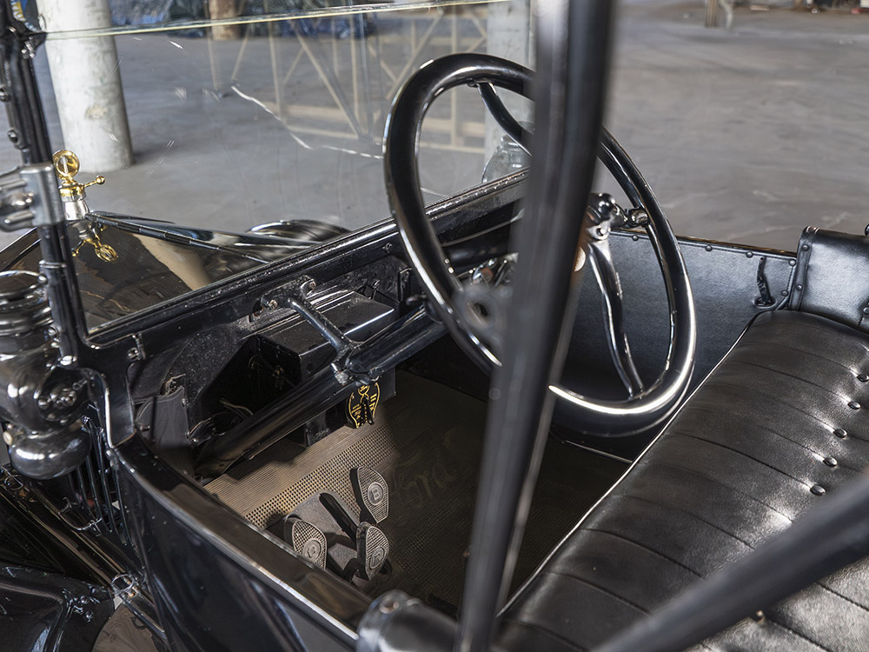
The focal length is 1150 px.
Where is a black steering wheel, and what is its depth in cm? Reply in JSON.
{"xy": [457, 291], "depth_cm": 101.0}
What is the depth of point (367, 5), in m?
1.458
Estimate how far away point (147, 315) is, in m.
1.188
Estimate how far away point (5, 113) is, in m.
1.048
